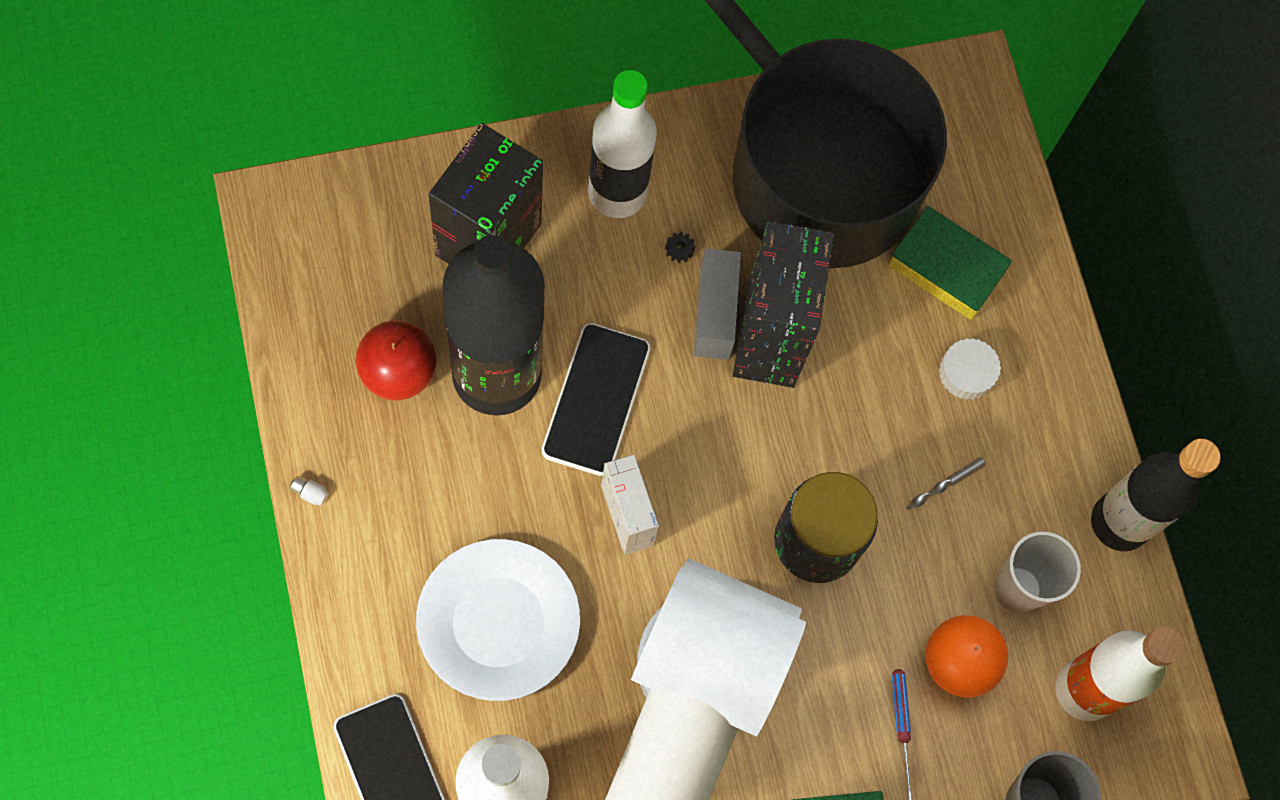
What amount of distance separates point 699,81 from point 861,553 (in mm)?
1109

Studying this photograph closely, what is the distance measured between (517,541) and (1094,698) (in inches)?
21.54

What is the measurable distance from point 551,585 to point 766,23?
118.7cm

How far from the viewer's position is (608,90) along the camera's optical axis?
263.4 cm

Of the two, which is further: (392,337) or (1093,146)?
(1093,146)

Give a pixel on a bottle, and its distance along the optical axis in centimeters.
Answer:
[495,325], 160.1 centimeters

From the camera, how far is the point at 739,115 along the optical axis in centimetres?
194.4

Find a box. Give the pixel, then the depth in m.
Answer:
(486, 194), 1.734 m

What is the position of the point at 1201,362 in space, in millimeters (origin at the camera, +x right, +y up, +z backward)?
(620, 41, -2077)

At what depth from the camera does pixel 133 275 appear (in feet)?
8.23

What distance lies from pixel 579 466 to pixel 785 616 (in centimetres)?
39.5

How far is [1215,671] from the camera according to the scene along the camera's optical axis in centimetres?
220.9

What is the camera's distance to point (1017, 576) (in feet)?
5.93

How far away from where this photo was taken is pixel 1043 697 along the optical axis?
1776mm

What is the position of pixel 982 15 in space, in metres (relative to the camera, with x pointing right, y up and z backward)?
(0.493, 0.553, -2.706)

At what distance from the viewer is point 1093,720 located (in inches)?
69.64

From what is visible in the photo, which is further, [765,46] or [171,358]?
[171,358]

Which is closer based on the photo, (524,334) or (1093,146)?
(524,334)

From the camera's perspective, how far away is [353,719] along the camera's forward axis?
67.82 inches
